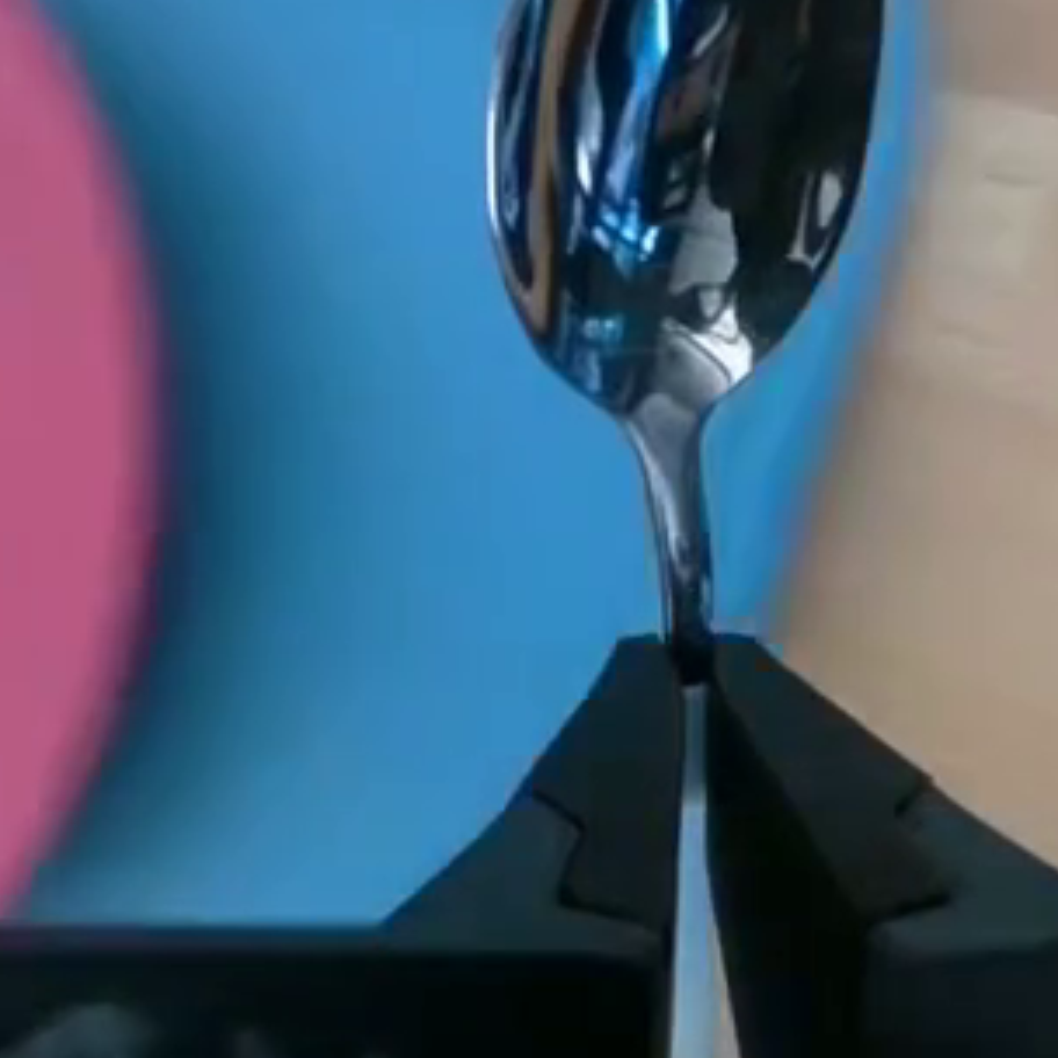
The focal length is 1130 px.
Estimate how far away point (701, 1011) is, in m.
0.181
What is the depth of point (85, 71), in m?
0.246
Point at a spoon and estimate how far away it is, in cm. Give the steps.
Pixel: (687, 123)
Edge pixels: (493, 208), (829, 264)
Span in pixels = sqrt((829 - 493)**2 + (264 - 208)**2) = 341 px
True span ~ 3.1 cm
Distance from the camera = focal length * true span / span in pixels = 1130 * 3.1 / 341 = 10.3 cm
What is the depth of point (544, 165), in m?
0.098
